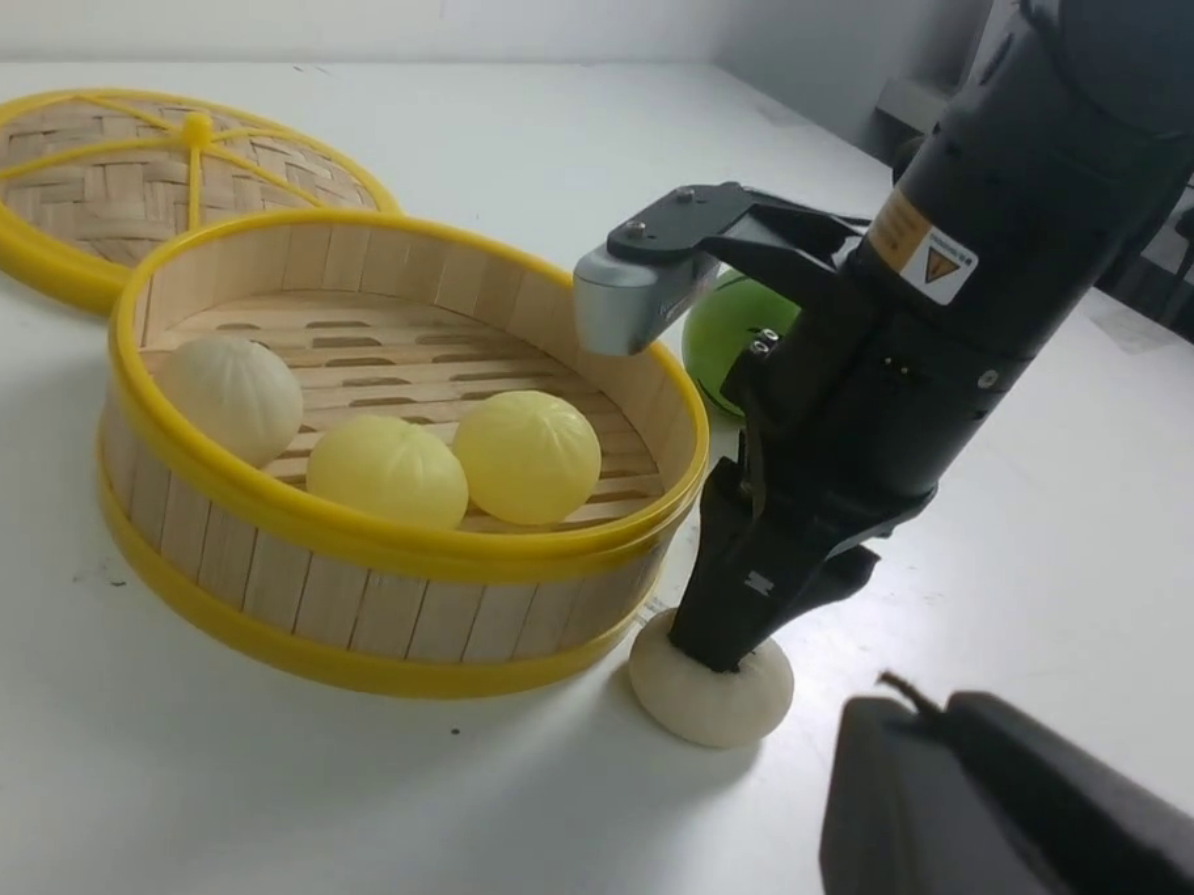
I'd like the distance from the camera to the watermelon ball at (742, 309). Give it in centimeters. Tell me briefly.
54.7 centimeters.
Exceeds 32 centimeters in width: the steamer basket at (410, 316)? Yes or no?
no
